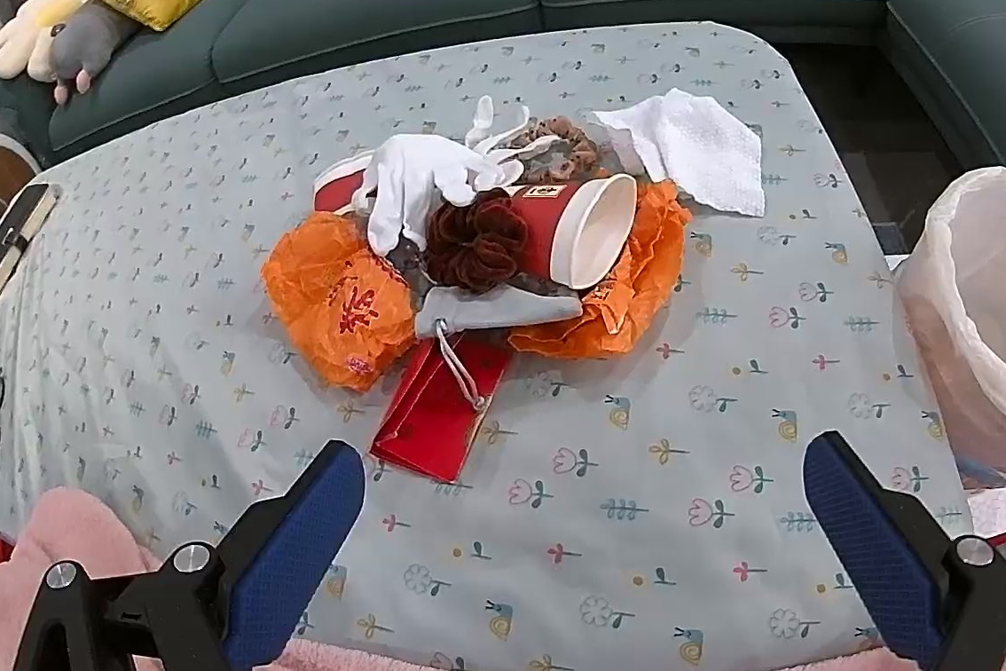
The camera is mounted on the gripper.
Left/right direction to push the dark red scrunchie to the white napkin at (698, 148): right.
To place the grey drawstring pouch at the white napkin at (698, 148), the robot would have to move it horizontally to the right in the image.
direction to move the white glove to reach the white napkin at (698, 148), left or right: right
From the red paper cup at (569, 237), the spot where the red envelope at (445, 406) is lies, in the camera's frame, 7.5 cm left, 10.1 cm down and 0.5 cm back.
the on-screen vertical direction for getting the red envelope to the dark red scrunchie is up
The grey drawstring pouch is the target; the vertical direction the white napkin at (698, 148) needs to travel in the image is down.
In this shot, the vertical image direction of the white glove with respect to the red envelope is up.
